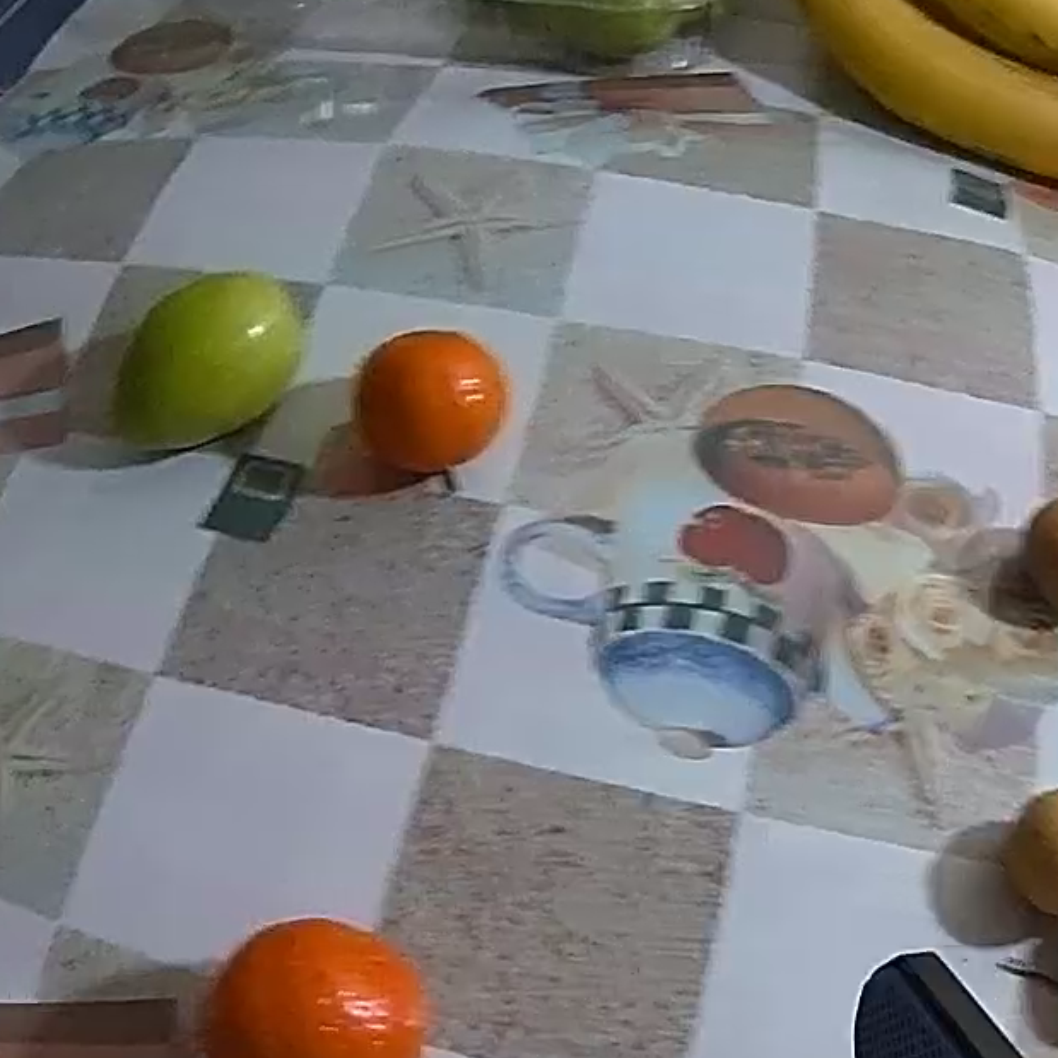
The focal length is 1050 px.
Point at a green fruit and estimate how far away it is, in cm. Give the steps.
Position in the image: (217, 347)
Endpoints: (113, 404), (298, 312)
Size in the image = √((298 - 113)² + (404 - 312)²) = 207 px
Physical size ≈ 5.1 cm
Distance from the camera = focal length · physical size / size in the image = 1050 · 5.1 / 207 = 25.9 cm
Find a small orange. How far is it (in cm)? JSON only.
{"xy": [322, 1010], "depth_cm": 16.6}
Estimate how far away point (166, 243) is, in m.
0.30
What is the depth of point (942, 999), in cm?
9.3
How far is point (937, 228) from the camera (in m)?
0.27
